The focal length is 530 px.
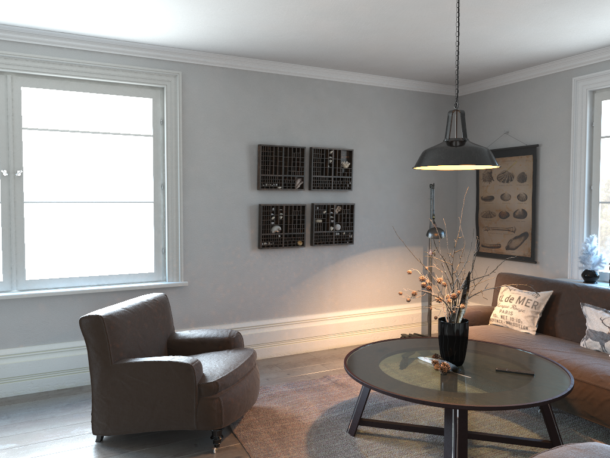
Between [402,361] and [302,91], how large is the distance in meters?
2.85

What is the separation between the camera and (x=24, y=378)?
4014 mm

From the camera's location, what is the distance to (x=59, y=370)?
4.12 metres

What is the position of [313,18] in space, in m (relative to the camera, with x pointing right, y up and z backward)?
(0.06, 1.44, -3.69)

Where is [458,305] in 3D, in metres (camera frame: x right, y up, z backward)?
(0.90, -0.47, -3.10)

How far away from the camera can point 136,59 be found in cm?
433

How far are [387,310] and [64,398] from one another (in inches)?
125

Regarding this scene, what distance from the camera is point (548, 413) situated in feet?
9.90

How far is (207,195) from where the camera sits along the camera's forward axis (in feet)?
15.3

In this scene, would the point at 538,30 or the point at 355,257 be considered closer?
the point at 538,30

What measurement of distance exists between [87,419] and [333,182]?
116 inches

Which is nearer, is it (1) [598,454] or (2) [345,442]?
(1) [598,454]

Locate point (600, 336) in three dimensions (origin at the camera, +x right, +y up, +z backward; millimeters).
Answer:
(2024, -755, -3615)

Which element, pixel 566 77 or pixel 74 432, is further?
pixel 566 77

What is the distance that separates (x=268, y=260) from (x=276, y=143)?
3.59ft

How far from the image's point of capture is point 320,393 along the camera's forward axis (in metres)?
3.98

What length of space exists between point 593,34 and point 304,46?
7.29 ft

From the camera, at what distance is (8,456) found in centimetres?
304

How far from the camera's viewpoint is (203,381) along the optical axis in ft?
9.99

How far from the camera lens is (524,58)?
4.69m

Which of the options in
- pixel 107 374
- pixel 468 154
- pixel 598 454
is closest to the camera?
pixel 598 454

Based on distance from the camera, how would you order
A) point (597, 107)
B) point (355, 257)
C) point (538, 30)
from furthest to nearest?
point (355, 257) → point (597, 107) → point (538, 30)

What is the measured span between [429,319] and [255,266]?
5.51 feet
